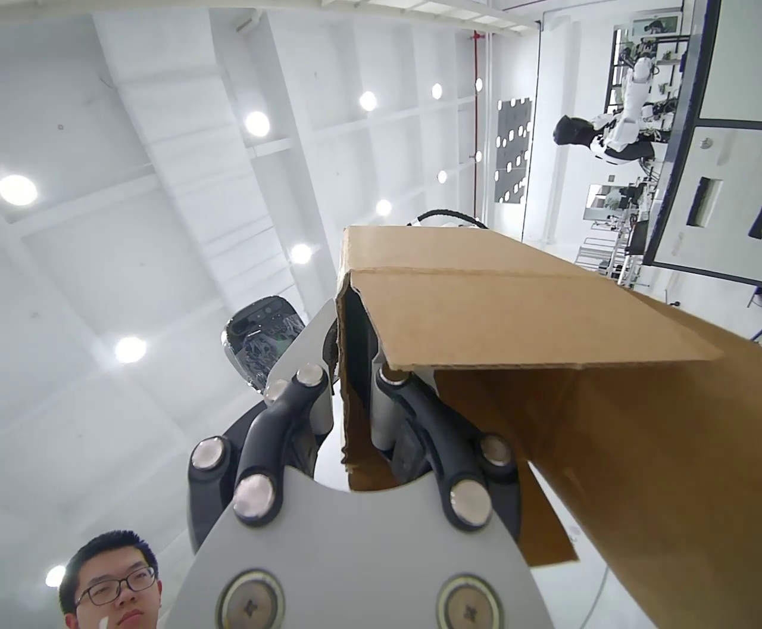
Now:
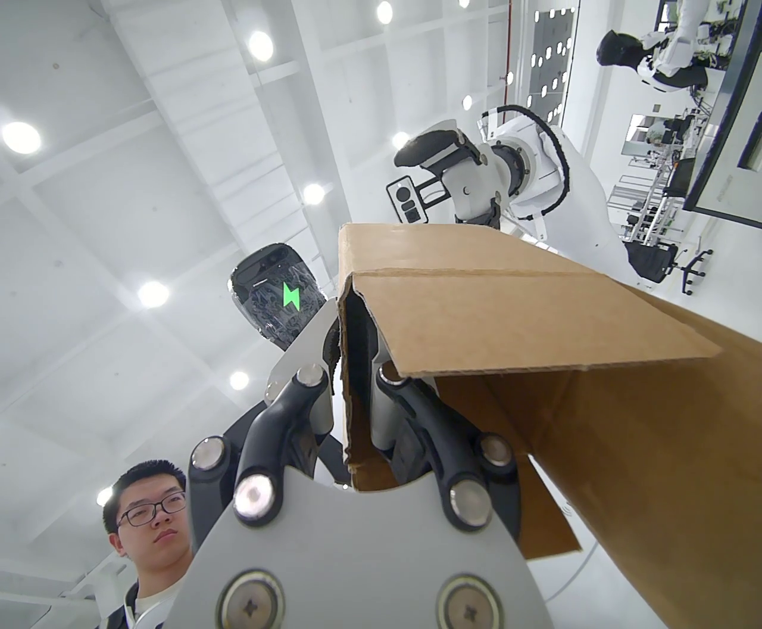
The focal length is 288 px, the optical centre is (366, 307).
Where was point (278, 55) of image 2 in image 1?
[273, 132]
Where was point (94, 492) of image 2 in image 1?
[44, 573]
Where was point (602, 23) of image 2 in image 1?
[557, 109]
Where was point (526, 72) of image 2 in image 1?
[492, 152]
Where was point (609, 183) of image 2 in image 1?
[575, 245]
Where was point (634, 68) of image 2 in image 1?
[588, 146]
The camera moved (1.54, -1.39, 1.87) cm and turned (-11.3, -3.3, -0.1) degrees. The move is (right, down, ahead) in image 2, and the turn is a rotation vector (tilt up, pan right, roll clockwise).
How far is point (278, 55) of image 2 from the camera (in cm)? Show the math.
Same point in image 1: (273, 132)
Lens distortion: too large to triangulate
Estimated depth ≈ 264.1 cm
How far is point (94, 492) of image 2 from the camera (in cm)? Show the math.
Same point in image 1: (44, 573)
Lens distortion: too large to triangulate
Estimated depth ≈ 323.0 cm
